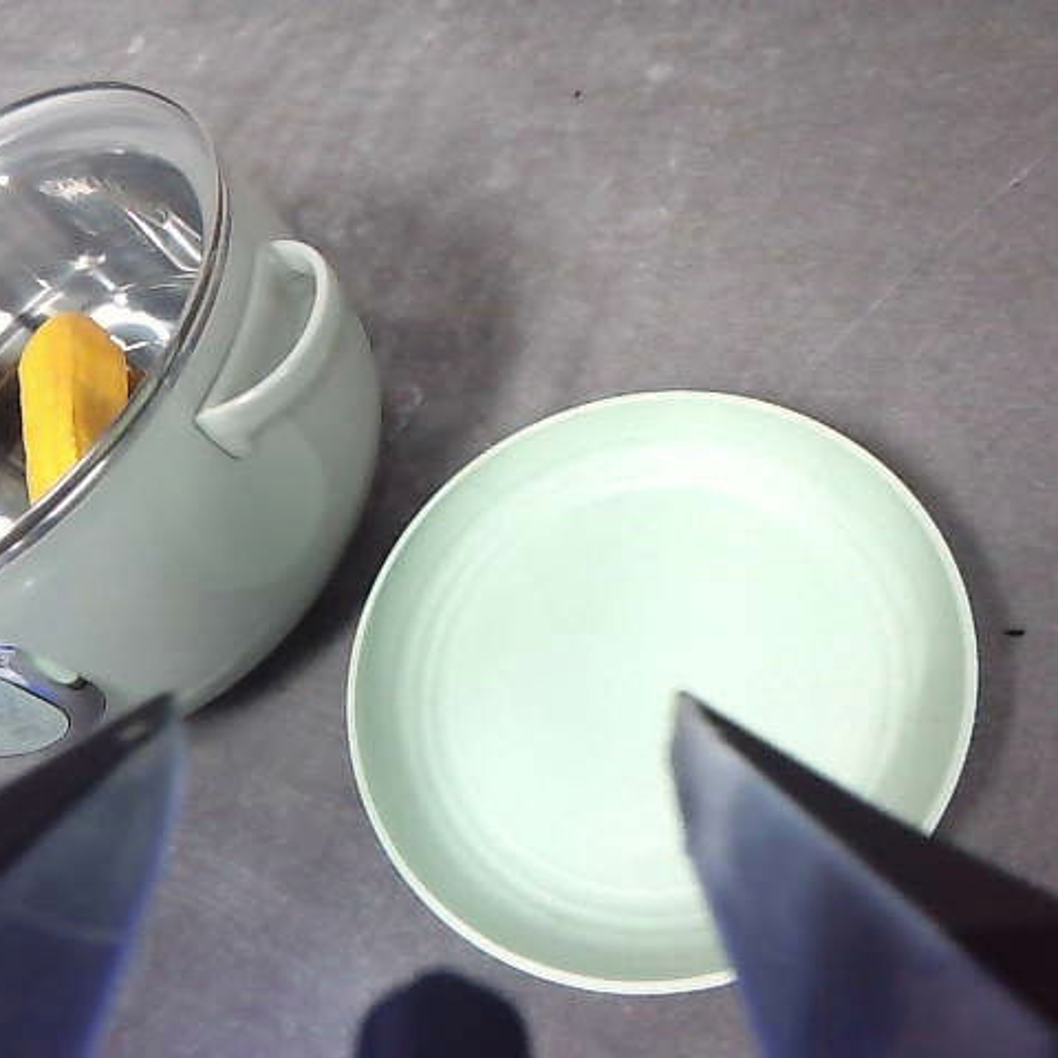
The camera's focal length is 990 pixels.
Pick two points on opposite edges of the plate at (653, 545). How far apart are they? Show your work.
Physical size ≈ 19.7 cm
Opposite edges: (399, 872), (907, 491)
Size in the image = √((907 - 399)² + (872 - 491)²) = 635 px
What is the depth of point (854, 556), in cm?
32.0
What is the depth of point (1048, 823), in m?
0.274
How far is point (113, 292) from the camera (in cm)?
44.8
